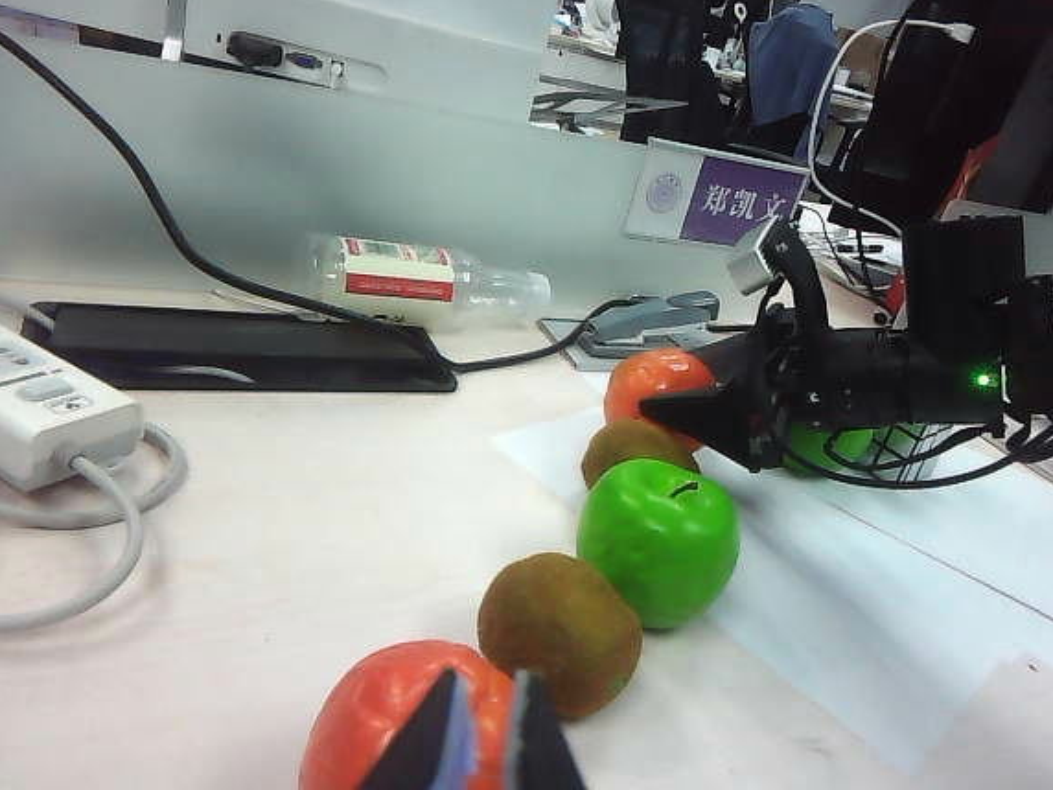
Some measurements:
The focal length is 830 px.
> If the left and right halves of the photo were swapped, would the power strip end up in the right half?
Yes.
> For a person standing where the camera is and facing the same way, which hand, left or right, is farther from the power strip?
Right.
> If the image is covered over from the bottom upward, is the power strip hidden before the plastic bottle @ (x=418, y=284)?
Yes.
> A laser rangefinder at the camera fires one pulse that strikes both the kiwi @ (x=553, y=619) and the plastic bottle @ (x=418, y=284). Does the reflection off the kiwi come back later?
No.
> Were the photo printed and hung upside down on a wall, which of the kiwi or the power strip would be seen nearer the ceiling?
The kiwi.
